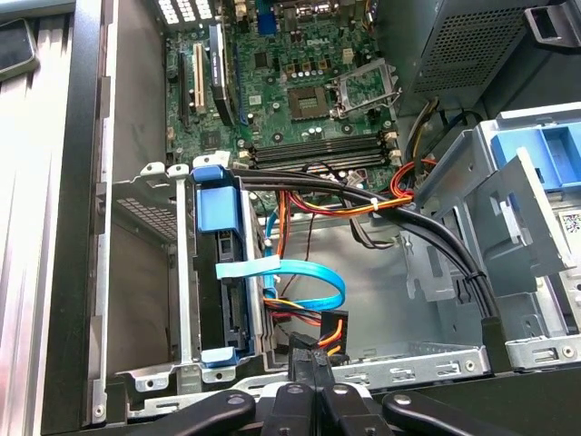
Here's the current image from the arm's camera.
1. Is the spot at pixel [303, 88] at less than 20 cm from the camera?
no
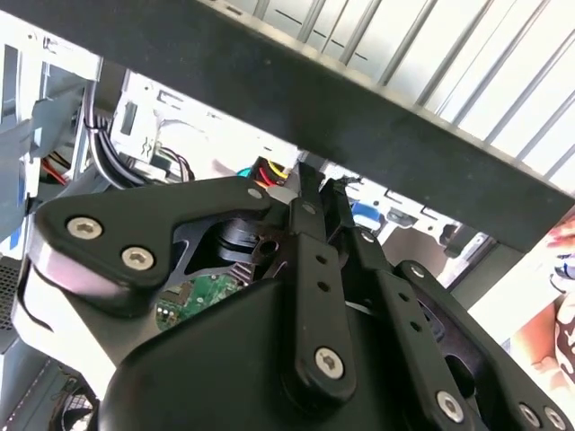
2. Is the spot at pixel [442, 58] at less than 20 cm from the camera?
no
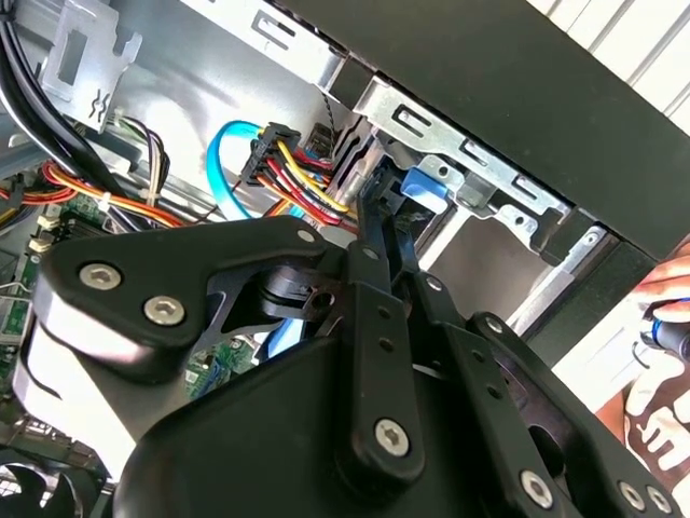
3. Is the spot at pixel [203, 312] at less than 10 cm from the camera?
yes
